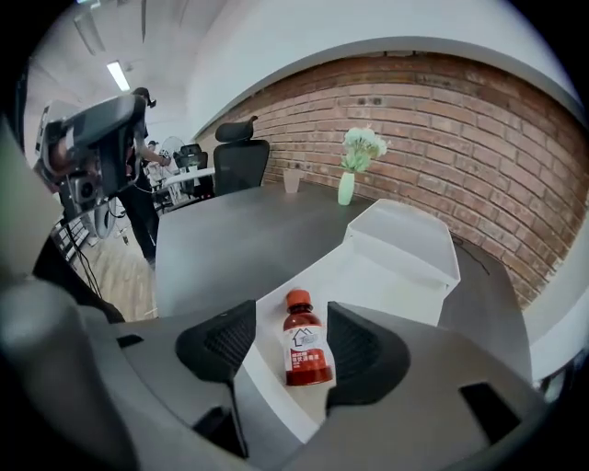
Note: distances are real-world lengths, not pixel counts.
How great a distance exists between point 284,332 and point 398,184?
672 millimetres

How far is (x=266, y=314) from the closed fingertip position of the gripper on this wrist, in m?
0.070

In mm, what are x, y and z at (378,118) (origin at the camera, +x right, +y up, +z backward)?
(366, 495, -433)

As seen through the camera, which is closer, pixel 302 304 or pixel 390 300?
pixel 302 304

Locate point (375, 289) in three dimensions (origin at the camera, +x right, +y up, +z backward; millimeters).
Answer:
(136, -90, -199)

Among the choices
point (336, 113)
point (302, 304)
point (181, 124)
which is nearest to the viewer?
point (302, 304)

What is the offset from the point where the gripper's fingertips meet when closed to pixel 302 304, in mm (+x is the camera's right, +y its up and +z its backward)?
(18, -29, -45)

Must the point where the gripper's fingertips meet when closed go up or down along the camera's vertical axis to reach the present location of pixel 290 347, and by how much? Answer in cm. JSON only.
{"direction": "down", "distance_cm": 5.6}

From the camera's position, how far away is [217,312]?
18.7 cm

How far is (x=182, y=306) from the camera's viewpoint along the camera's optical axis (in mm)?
185

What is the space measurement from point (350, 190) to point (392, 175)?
0.755ft

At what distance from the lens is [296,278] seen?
0.171 metres

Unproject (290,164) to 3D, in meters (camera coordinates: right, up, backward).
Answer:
(-0.017, 0.496, -0.921)

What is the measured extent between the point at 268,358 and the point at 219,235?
1.052 ft

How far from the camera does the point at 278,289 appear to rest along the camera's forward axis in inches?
6.17

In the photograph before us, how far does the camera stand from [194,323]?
0.545 feet

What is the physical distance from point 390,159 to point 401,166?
2.16 inches

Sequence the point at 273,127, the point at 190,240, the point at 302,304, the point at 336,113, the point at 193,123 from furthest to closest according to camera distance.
the point at 193,123 → the point at 273,127 → the point at 336,113 → the point at 190,240 → the point at 302,304

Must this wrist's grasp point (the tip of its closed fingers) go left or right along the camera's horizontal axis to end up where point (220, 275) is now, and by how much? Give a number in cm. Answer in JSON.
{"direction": "left", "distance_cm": 13.5}

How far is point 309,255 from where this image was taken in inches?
11.80

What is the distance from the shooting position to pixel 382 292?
192 millimetres

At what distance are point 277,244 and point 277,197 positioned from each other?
33.2 cm

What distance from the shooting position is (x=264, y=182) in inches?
48.62

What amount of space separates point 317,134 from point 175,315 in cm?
92.5

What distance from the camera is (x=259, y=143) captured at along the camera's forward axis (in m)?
0.757

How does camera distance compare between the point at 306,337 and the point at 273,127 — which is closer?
the point at 306,337

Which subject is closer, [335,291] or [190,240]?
[335,291]
